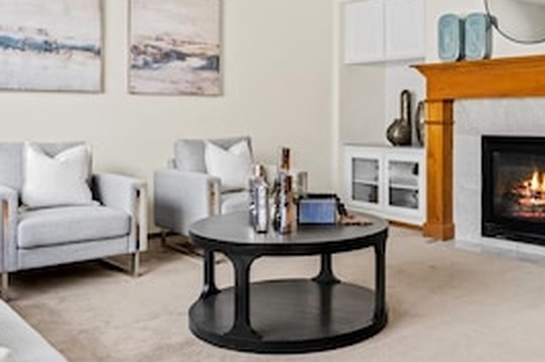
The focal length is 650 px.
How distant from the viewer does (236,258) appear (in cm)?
282

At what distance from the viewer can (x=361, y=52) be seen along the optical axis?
20.1ft

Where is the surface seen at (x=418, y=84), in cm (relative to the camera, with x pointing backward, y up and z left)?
(-619, 95, -145)

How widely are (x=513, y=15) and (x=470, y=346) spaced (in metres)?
2.91

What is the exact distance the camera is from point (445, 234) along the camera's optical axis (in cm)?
511

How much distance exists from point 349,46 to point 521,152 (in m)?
2.25

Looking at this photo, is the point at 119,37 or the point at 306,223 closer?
the point at 306,223

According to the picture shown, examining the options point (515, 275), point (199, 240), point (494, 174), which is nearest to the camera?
point (199, 240)

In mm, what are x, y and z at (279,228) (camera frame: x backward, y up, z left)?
(-3041, -210, -44)

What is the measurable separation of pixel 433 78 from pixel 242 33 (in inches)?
68.1

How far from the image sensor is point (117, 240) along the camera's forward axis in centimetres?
418

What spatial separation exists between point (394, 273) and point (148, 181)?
87.2 inches

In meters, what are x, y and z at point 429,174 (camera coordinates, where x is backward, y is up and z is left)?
(-5.23, 0.05, -1.30)

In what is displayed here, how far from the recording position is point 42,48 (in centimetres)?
472

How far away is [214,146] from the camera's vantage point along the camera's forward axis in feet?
16.8

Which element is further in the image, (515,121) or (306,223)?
(515,121)

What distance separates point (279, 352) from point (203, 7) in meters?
3.45

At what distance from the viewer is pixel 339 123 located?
628cm

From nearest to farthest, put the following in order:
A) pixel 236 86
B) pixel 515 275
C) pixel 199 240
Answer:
pixel 199 240 < pixel 515 275 < pixel 236 86

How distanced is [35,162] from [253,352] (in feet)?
7.17

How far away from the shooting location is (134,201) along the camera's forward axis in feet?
13.9

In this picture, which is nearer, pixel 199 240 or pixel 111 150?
pixel 199 240

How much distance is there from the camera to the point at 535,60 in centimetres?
431
